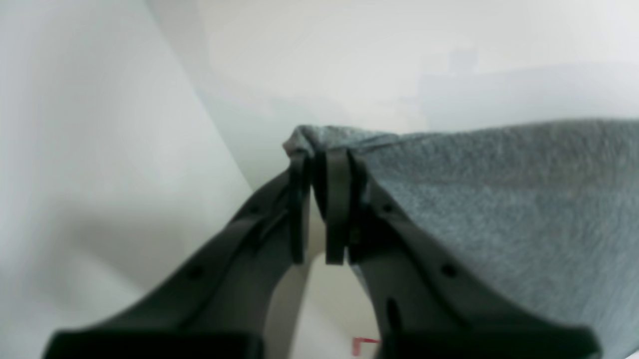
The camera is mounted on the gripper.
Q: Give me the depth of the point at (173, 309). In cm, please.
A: I'd say 5.3 centimeters.
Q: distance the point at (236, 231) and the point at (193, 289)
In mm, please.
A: roughly 20 millimeters
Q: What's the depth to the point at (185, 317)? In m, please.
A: Maybe 0.051 meters.
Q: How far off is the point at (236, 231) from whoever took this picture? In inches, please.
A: I'd say 2.9 inches.
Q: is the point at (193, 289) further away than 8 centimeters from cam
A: No.
